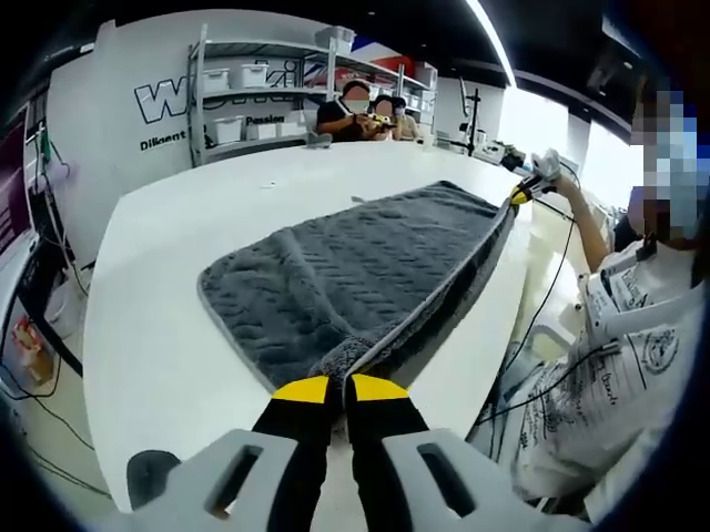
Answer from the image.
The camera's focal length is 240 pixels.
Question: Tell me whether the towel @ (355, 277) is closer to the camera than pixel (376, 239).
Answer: Yes

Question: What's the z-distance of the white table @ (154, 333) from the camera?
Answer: 18.6 cm

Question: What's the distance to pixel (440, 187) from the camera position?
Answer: 61.2 cm

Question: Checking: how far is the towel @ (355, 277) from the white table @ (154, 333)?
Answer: 24.5 cm

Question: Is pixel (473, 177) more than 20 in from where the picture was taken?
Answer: Yes

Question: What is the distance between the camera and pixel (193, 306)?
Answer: 22.5 cm

